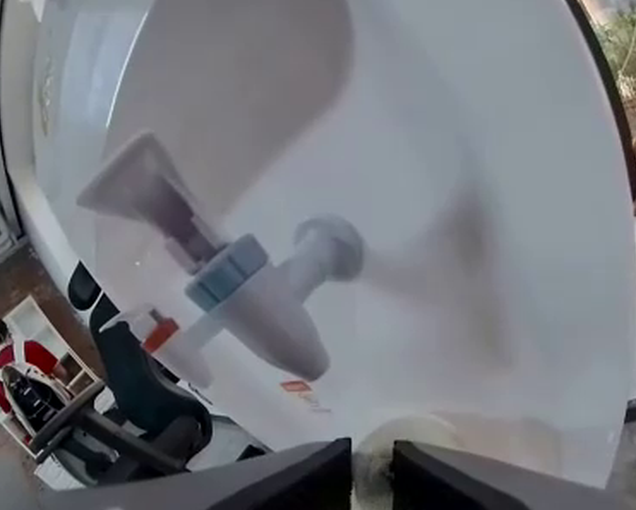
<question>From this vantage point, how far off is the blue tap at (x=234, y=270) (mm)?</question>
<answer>Approximately 68 mm.</answer>
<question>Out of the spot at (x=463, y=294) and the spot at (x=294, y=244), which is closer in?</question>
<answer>The spot at (x=463, y=294) is closest.</answer>
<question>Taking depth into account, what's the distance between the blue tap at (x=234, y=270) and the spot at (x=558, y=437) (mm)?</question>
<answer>~166 mm</answer>
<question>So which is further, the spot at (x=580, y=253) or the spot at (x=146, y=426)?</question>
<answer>Probably the spot at (x=146, y=426).</answer>
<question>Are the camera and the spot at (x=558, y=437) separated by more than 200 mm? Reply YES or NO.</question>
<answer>NO</answer>
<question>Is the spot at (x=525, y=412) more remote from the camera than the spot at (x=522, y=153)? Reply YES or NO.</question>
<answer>YES</answer>
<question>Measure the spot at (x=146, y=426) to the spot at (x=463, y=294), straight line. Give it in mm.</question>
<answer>Approximately 1094 mm.</answer>
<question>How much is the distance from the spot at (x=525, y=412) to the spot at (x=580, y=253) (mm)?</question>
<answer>Estimated: 84 mm.</answer>
